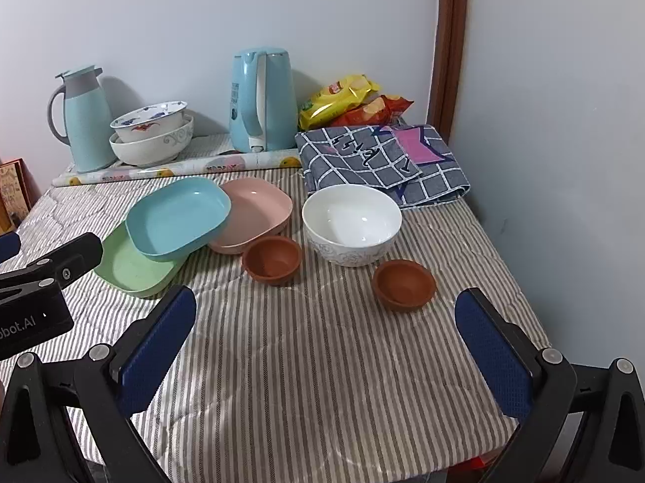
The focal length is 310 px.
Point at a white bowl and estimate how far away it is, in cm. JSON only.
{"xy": [352, 223], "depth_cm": 41.0}
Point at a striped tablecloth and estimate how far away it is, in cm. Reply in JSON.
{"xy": [320, 383], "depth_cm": 25.5}
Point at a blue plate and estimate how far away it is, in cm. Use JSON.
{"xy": [176, 223], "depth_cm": 38.4}
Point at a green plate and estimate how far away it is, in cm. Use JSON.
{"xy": [136, 267], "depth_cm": 35.5}
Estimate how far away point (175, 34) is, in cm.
55.6
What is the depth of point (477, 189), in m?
0.639
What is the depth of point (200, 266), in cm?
37.2
